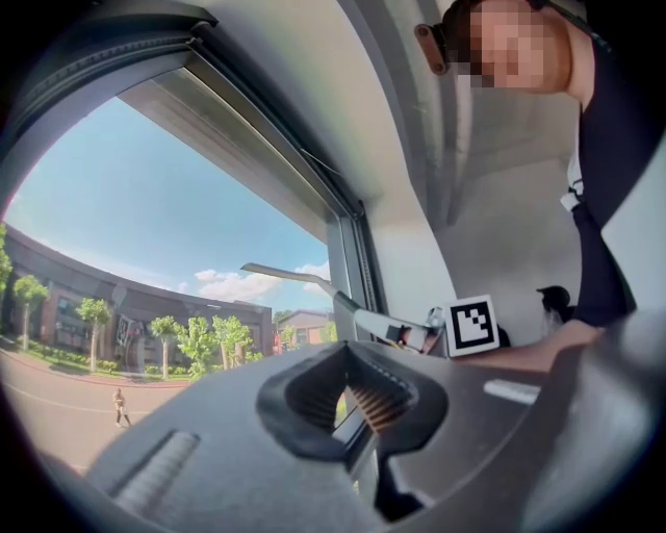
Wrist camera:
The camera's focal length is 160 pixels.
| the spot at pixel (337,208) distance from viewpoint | 64.2 cm |
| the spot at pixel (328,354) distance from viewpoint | 8.5 cm |
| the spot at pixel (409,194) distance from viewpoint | 62.4 cm |
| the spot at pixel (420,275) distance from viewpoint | 52.4 cm |
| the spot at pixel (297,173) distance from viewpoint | 46.6 cm |
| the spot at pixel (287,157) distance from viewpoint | 40.3 cm |
